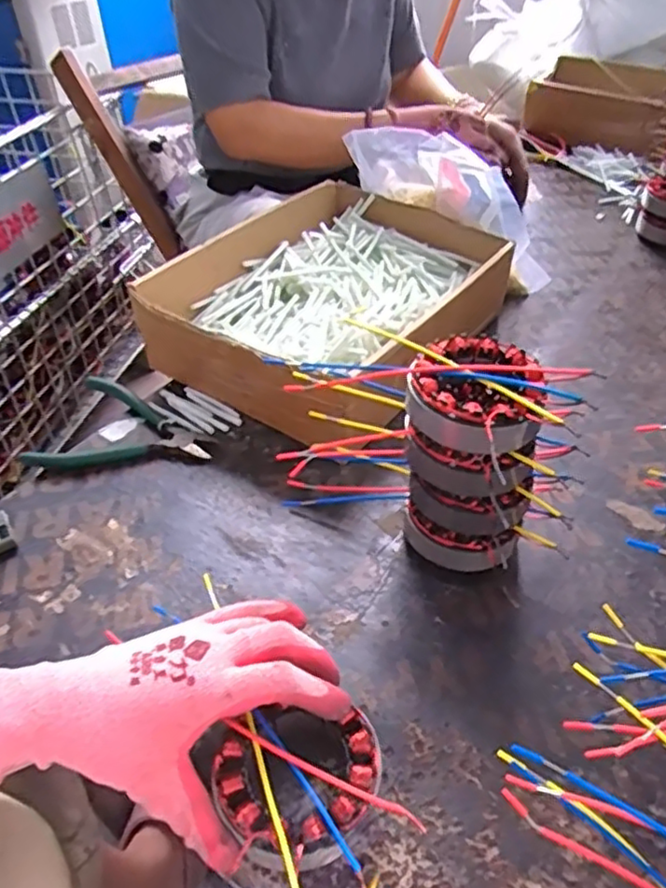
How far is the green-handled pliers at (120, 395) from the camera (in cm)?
57.3
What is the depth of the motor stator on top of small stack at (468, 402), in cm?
42.1
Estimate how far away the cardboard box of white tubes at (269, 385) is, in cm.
66.5
